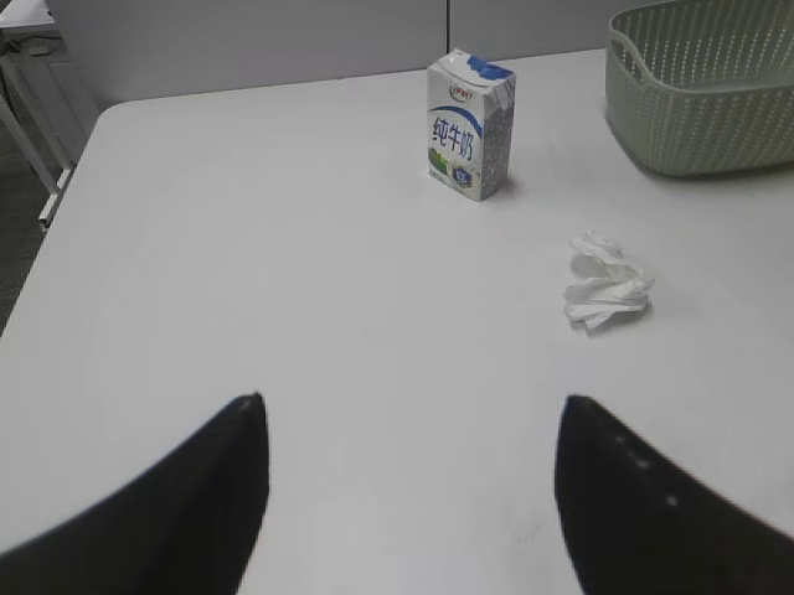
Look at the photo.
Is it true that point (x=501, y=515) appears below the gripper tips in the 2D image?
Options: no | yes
yes
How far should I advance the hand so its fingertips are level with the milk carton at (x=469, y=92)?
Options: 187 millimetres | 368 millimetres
368 millimetres
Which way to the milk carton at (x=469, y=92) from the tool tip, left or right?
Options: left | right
right
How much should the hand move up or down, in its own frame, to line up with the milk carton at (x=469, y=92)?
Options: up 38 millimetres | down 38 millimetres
up 38 millimetres
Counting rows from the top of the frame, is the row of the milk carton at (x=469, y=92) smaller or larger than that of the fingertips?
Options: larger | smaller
smaller
